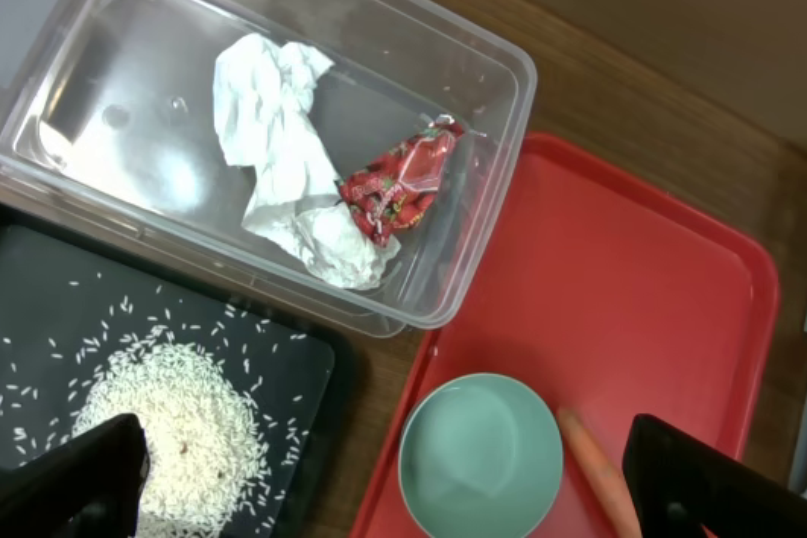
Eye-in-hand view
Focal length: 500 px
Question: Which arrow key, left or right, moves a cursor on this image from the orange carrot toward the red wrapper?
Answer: left

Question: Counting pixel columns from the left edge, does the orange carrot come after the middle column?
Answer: yes

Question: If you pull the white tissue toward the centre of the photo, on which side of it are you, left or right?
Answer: right

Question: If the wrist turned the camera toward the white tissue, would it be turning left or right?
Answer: left

